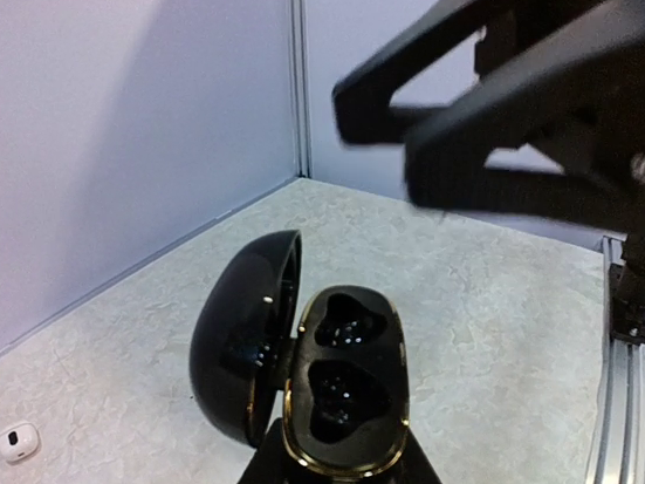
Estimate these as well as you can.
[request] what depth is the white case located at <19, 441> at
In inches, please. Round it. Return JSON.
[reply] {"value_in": 13}
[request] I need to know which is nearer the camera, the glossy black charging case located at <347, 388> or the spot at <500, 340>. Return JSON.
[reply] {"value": "glossy black charging case located at <347, 388>"}
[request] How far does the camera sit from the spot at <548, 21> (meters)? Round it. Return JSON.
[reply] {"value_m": 0.09}
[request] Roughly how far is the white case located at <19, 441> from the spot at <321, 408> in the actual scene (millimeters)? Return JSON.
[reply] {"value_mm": 462}
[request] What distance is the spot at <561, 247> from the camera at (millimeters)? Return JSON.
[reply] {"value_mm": 646}
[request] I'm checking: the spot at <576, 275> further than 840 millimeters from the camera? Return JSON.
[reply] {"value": false}
